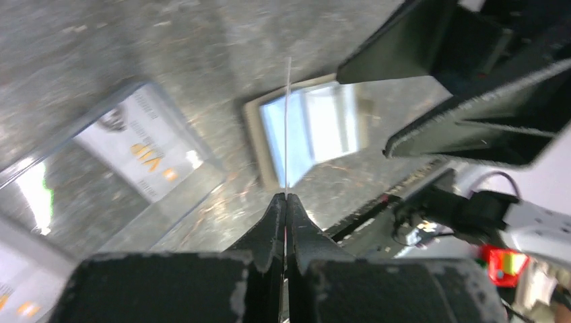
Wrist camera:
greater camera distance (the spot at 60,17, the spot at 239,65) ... The spot at 239,65
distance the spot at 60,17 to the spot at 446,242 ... 754 mm
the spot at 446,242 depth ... 667 mm
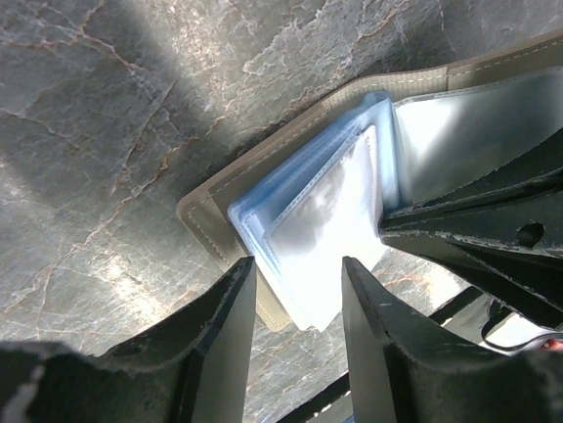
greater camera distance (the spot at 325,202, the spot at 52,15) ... The spot at 325,202
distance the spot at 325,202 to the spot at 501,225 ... 58 mm
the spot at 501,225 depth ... 133 mm
